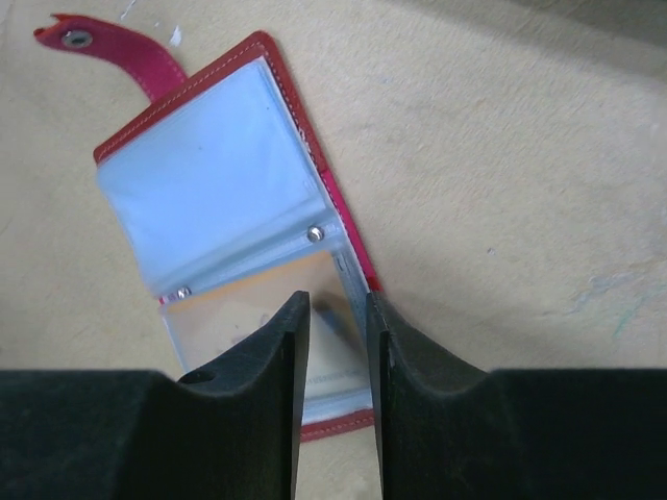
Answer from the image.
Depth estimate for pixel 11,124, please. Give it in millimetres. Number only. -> 207
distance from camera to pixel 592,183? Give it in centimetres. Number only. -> 13.0
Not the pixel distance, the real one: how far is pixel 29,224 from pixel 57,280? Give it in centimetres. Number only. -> 3.3
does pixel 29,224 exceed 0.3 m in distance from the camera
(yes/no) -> no
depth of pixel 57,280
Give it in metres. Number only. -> 0.218
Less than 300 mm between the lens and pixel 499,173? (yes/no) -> yes
